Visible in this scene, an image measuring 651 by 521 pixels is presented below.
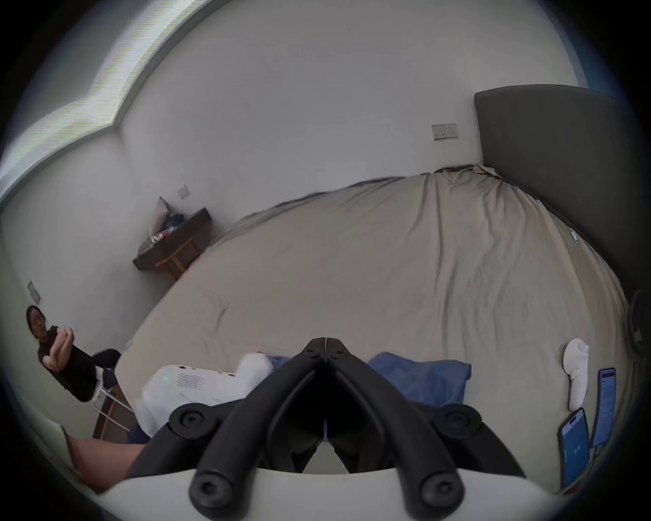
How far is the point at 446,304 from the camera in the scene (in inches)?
13.81

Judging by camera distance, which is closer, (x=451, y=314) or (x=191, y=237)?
(x=451, y=314)

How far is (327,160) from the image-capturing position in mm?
1151

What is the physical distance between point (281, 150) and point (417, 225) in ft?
3.353

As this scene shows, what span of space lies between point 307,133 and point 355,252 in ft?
3.041

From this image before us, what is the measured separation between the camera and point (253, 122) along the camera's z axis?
1.033 meters

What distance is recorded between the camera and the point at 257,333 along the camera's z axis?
0.462 meters

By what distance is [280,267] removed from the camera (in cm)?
68.9

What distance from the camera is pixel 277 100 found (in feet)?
3.043

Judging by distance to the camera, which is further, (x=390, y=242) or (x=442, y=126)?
(x=442, y=126)

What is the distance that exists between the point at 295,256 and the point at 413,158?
0.977 metres

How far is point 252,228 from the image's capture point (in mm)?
1193

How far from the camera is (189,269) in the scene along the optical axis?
105.4 cm

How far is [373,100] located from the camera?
85.7 centimetres

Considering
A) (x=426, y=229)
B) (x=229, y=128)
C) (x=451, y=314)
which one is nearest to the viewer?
(x=451, y=314)

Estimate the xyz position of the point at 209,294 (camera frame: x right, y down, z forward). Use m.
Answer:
(-0.487, 0.139, 0.709)

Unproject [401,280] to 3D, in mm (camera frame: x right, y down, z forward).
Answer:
(188, 48, 453)

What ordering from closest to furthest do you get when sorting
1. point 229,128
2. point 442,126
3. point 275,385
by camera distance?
point 275,385
point 442,126
point 229,128

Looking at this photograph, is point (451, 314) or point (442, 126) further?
point (442, 126)

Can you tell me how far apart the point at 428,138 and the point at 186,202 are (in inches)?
82.59

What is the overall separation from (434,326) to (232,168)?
1573 millimetres

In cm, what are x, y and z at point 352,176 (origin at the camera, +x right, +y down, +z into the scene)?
(17.6, -55.7, 119.1)

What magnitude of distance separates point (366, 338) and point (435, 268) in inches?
9.88
